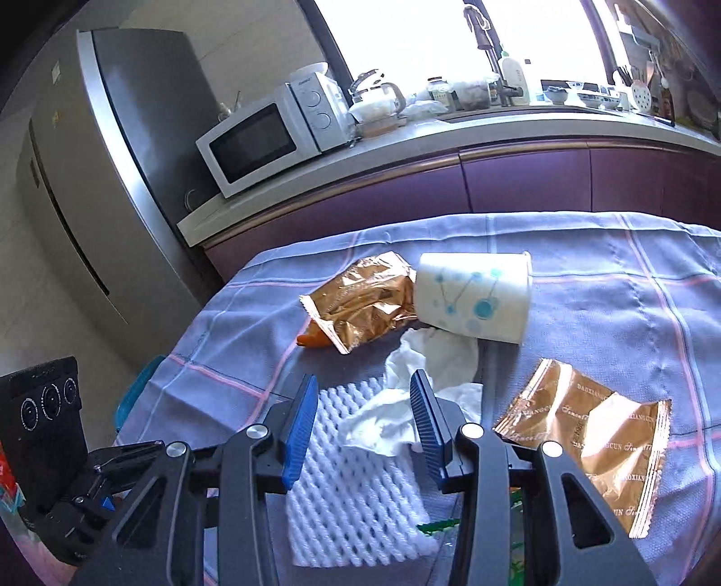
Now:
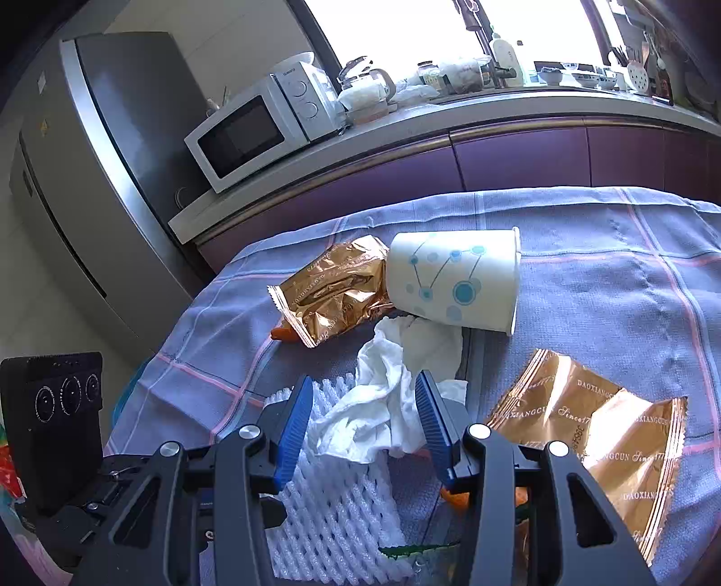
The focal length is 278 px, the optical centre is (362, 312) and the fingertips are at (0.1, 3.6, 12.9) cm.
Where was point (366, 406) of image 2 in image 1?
[392, 406]
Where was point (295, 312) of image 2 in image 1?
[326, 321]
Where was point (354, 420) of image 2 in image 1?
[382, 419]
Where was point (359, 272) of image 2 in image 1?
[386, 287]
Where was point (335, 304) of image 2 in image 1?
[364, 314]
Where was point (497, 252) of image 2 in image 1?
[512, 274]
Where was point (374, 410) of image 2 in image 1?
[399, 411]
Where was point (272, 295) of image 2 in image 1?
[304, 304]
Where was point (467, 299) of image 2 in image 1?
[486, 314]
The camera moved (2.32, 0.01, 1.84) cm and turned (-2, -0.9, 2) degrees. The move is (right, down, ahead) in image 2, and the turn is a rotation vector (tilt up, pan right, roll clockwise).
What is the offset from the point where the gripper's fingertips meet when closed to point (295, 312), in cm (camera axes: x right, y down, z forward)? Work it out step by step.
In image 1: (326, 321)
Lens distortion: small
Corrected for the turn = (326, 321) rotated by (2, 0.9, -2) degrees = (331, 312)
Parallax in x = 331 - 295 = 36 px
Pixels from centre = 331 - 362 = -31 px
Depth = (focal length × move right - pixels from centre × move ahead) / parallax = (278 × 2.32 - (-31) × 1.84) / 36 = (644.96 - (-57.04)) / 36 = 702 / 36 = 19.5 cm
Right of the camera = (x - centre x) × depth / focal length = (295 - 362) × 19.5 / 278 = -4.7 cm
Down from the camera = (y - centre y) × depth / focal length = (312 - 312) × 19.5 / 278 = 0.0 cm
Offset = (right, down, depth) - fingertips = (-4.7, 0.0, 19.5) - (0.1, 3.6, 12.9) = (-4.8, -3.6, 6.6) cm
If I closed now, would that point be between the fingertips? no
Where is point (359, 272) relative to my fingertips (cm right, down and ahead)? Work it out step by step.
In image 1: (386, 287)
Lens distortion: small
Corrected for the turn = (386, 287) rotated by (2, 0.9, -2) degrees = (389, 276)
Parallax in x = 389 - 359 = 30 px
Pixels from centre = 389 - 362 = 27 px
Depth = (focal length × move right - pixels from centre × move ahead) / parallax = (278 × 2.32 - 27 × 1.84) / 30 = (644.96 - 49.68) / 30 = 595.28 / 30 = 19.8 cm
Right of the camera = (x - centre x) × depth / focal length = (359 - 362) × 19.8 / 278 = -0.2 cm
Down from the camera = (y - centre y) × depth / focal length = (272 - 312) × 19.8 / 278 = -2.8 cm
Offset = (right, down, depth) - fingertips = (-0.2, -2.8, 19.8) - (0.1, 3.6, 12.9) = (-0.3, -6.4, 6.9) cm
If I closed now, would that point be between the fingertips? no
